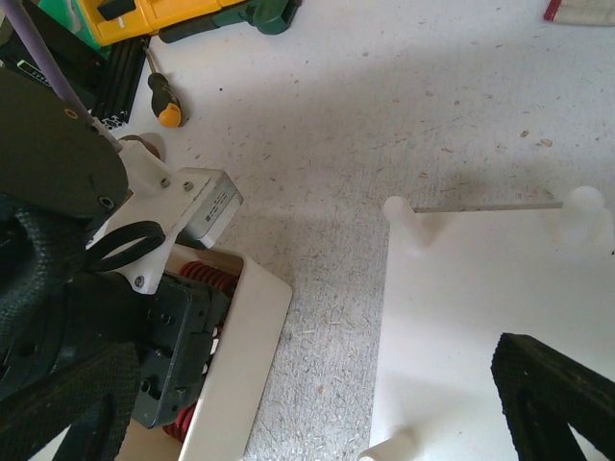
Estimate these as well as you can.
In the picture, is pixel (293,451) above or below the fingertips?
Pixel (293,451) appears below the fingertips in the picture.
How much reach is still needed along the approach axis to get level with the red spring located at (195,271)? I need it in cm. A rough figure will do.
17 cm or so.
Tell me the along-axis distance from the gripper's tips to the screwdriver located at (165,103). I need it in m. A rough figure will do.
Close to 0.35 m.
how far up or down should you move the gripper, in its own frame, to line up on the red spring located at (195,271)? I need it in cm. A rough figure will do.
Move the gripper 9 cm down.
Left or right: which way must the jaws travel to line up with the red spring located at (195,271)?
left
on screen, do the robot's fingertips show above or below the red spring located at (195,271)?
In the photo, the robot's fingertips are below the red spring located at (195,271).
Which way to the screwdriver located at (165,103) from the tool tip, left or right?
Hmm, left.
